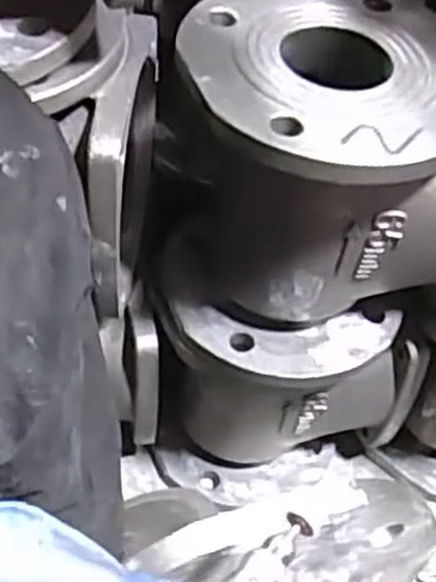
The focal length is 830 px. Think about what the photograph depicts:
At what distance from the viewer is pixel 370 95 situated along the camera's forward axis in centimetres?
46.0

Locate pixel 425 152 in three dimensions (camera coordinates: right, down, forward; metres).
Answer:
(0.107, -0.071, 0.439)

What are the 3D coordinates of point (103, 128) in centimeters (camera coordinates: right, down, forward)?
(-6.1, -8.6, 45.1)

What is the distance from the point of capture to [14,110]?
1.129 feet

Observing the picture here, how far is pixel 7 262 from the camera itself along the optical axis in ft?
1.128

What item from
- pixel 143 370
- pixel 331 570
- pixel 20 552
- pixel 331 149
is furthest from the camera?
pixel 143 370

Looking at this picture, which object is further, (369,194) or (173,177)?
(173,177)

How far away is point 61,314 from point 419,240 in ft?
0.848

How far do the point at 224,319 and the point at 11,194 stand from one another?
0.263 metres

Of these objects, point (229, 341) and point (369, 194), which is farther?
point (229, 341)

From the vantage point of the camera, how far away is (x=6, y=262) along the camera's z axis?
1.126ft

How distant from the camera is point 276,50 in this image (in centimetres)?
48.9

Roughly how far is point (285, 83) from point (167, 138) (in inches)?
10.11

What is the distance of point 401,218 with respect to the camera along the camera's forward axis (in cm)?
49.7

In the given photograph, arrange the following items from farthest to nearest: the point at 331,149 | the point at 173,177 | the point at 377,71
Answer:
the point at 173,177 → the point at 377,71 → the point at 331,149

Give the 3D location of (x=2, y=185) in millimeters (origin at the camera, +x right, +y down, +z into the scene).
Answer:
(-87, -42, 339)

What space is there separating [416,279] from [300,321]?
80mm

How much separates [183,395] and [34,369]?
340mm

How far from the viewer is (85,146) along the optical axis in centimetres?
45.7

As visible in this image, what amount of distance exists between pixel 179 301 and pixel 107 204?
0.141 metres

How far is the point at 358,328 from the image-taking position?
598 millimetres

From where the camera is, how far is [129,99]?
0.463 metres

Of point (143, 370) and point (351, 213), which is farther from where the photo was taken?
point (143, 370)
